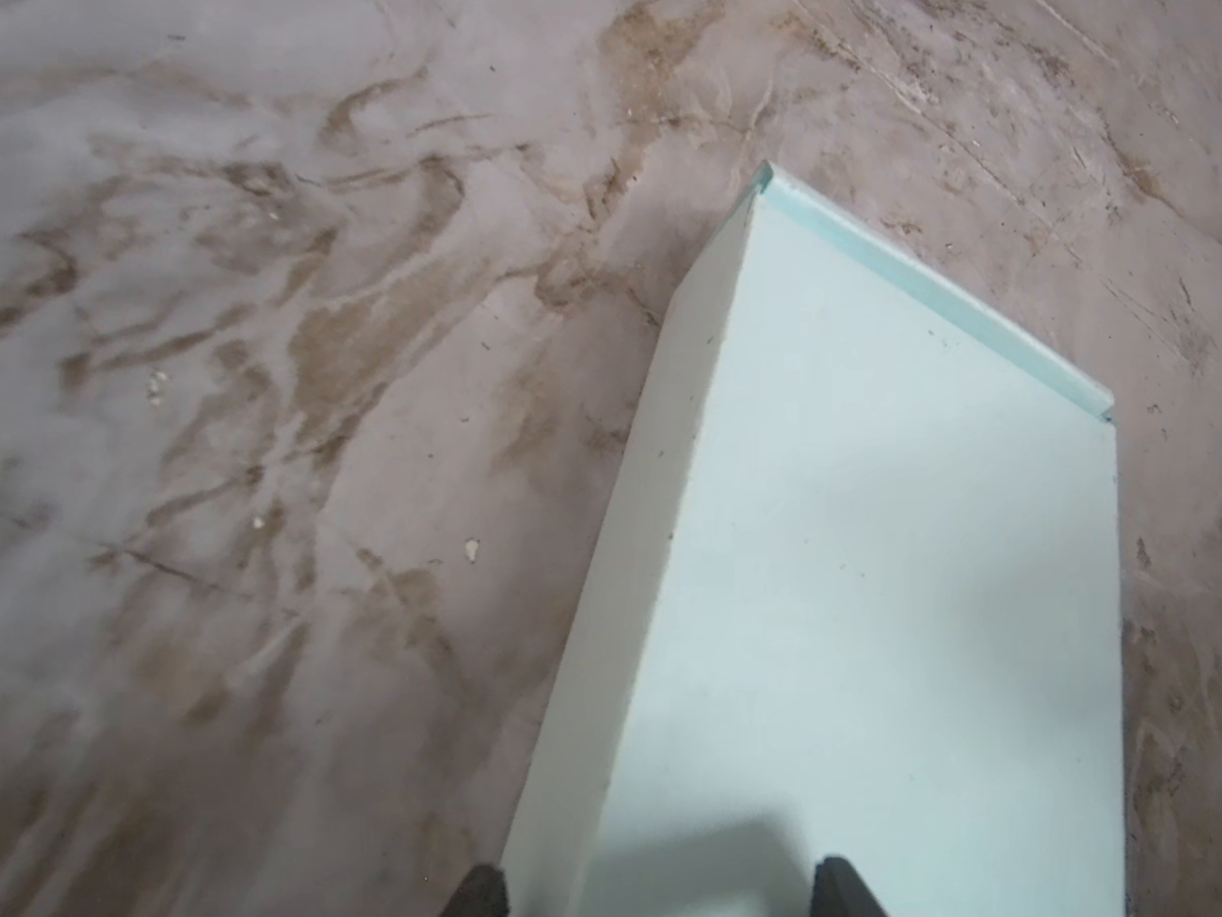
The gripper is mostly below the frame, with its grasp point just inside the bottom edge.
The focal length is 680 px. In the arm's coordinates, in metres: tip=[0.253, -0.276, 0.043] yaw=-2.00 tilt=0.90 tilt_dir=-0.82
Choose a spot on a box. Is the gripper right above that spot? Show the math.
Box: pixel (854, 568)
Spot straight below the gripper: (652, 915)
Gap right in the image ≈ 0.034 m
Gap up in the image ≈ 0.048 m
Image right, in the arm's axes = (cos(yaw), sin(yaw)) = (cos(-2.00), sin(-2.00)) = (-0.416, -0.909)
Image up, in the arm's axes = (-sin(yaw), cos(yaw)) = (0.909, -0.416)
Move = gap right × image right + gap up × image up = 0.034 × (-0.416, -0.909) + 0.048 × (0.909, -0.416) = (0.029, -0.051) m
New position = tip + move = (0.253, -0.276) + (0.029, -0.051) = (0.282, -0.327) m
Distance to move = √(0.029² + (-0.051)²) = 0.059 m
Lined up (within 0.02 m)? 0.059 ≥ 0.02, so no
